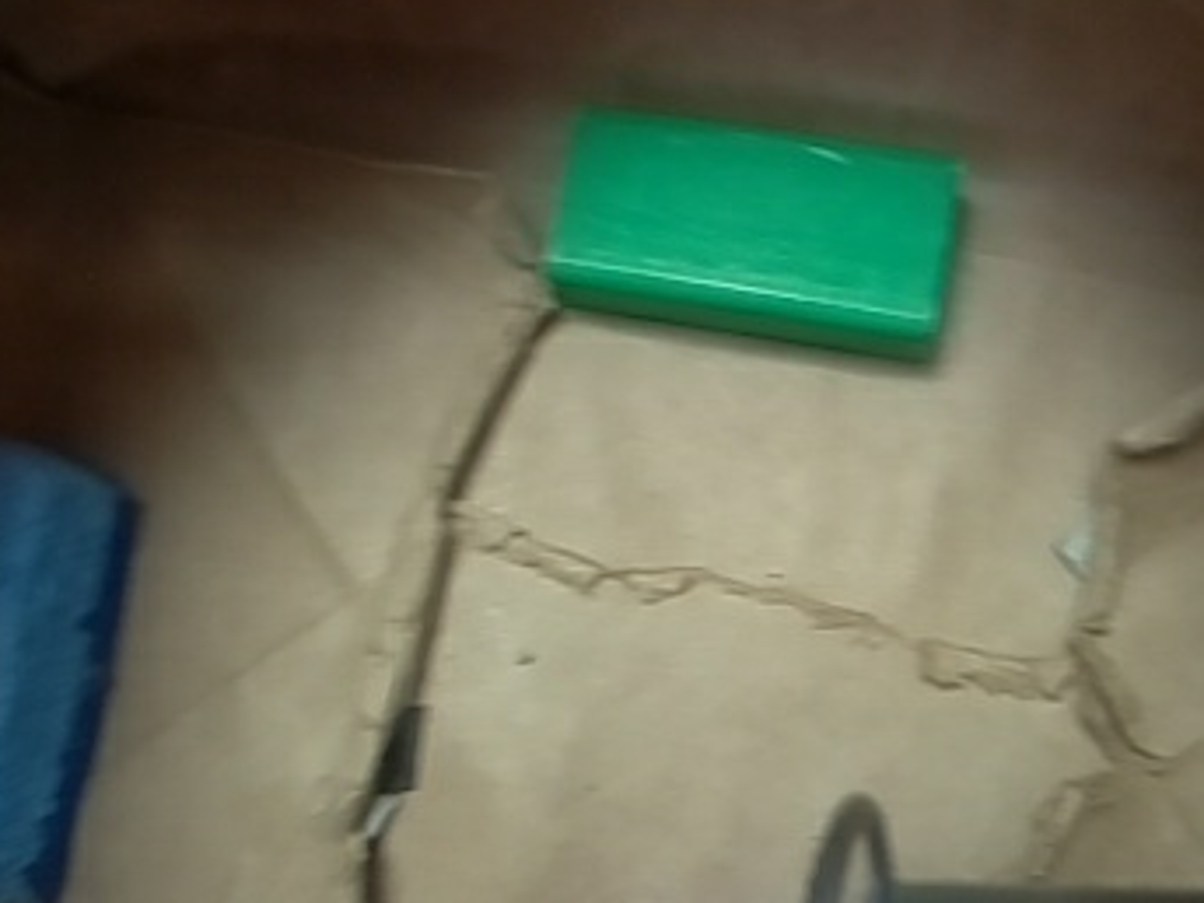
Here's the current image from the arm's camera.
A gripper closing on the green block needs an opening of about 3.1 cm.
The distance between the lens and the green block is 17.5 cm.
